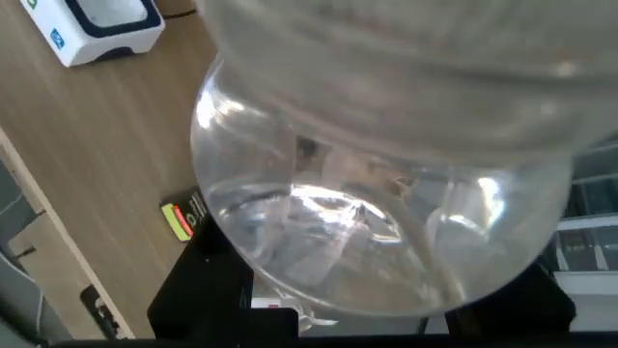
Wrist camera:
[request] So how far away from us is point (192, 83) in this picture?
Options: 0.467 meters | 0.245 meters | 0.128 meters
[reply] 0.467 meters
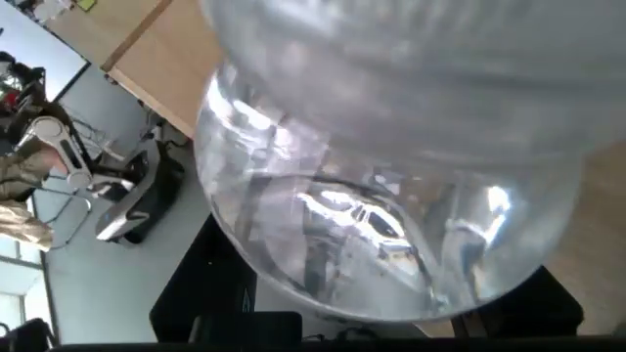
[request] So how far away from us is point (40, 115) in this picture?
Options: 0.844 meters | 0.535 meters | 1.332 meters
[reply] 1.332 meters
